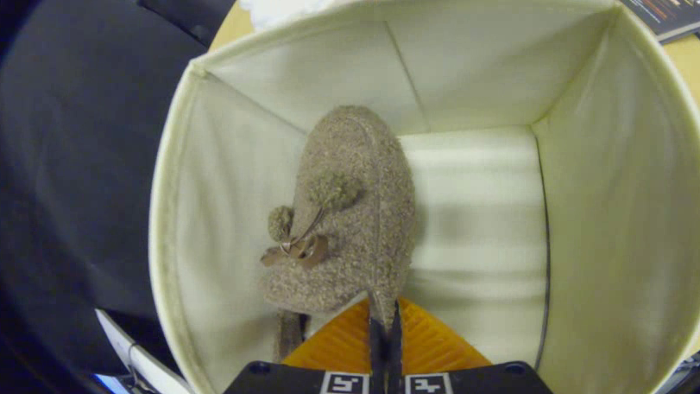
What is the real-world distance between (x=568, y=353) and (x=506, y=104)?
0.653 ft

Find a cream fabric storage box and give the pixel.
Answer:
(620, 191)

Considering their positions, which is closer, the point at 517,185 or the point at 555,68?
the point at 555,68

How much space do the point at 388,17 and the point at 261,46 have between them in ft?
0.19

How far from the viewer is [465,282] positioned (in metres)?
0.19

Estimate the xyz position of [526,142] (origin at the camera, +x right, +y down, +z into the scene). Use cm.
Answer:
(14.0, -4.9, 18.5)

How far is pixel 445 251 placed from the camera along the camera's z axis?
0.658ft

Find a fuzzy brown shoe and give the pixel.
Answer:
(354,206)

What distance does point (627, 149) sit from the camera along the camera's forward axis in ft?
0.21

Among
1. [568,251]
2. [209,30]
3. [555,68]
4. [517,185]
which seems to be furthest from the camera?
[209,30]

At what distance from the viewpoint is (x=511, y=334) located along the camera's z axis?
16.9 centimetres

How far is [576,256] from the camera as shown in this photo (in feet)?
0.40

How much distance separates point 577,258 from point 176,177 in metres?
0.21

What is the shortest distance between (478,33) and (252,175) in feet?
0.44

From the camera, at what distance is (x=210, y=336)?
10.1 centimetres

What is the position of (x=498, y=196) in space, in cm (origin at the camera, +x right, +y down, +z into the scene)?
(11.2, 0.1, 19.1)

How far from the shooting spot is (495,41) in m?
0.08

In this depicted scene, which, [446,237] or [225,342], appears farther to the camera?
[446,237]

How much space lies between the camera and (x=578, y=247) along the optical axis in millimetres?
120
